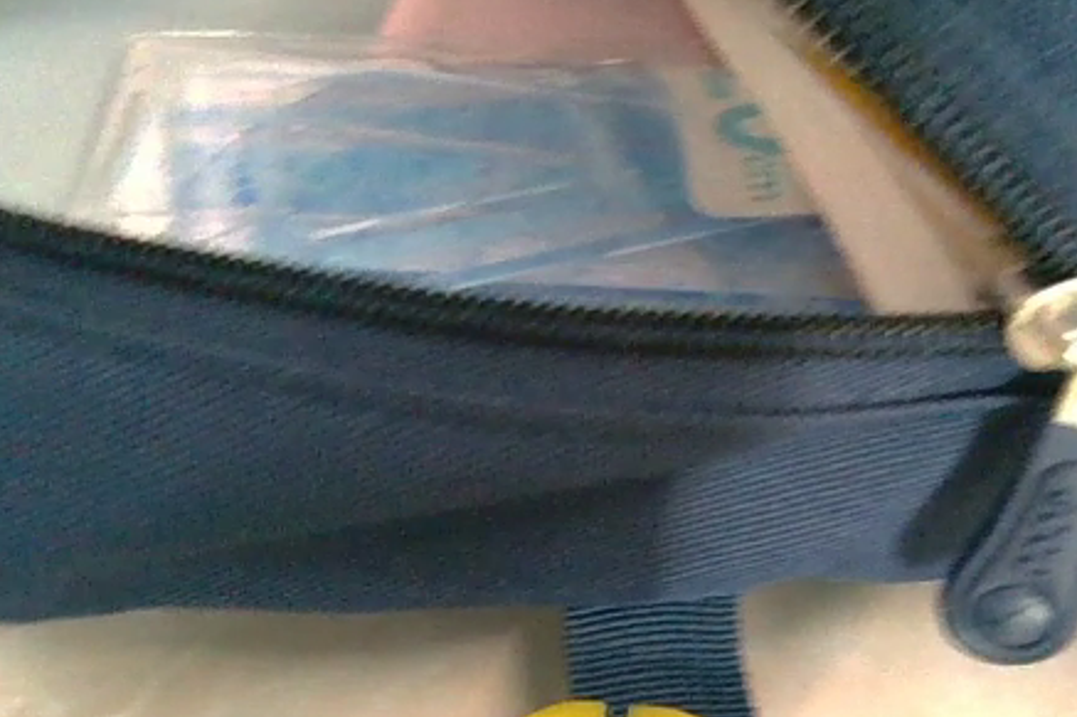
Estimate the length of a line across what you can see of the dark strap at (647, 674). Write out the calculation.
Actual size ≈ 1.9 cm
Edge pixels: (570, 680), (742, 668)
Size in pixels = √((742 - 570)² + (680 - 668)²) = 172 px
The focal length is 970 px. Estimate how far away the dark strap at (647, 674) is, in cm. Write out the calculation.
Distance = focal length × actual size / size in pixels = 970 × 1.9 / 172 = 10.7 cm
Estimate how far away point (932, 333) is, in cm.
8.5
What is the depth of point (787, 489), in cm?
9.7
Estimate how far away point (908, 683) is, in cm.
14.2
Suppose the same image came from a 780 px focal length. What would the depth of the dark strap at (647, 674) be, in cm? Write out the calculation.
Distance = focal length × actual size / size in pixels = 780 × 1.9 / 172 = 8.6 cm
